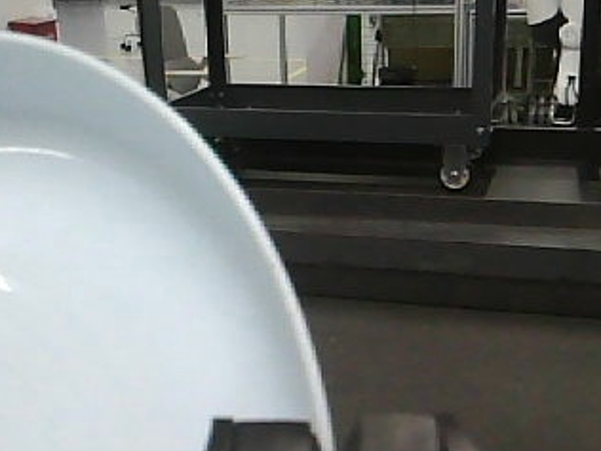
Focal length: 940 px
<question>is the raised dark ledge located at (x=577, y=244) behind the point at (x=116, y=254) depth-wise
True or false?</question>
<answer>true</answer>
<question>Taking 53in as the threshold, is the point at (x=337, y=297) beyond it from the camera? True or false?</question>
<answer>false</answer>
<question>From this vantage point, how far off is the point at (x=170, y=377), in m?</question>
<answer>Its depth is about 0.167m.</answer>
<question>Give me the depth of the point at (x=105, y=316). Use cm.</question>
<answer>17.4cm from the camera.</answer>
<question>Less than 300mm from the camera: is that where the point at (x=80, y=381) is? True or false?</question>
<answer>true</answer>
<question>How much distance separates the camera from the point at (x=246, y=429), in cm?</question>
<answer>Approximately 10.3cm.</answer>
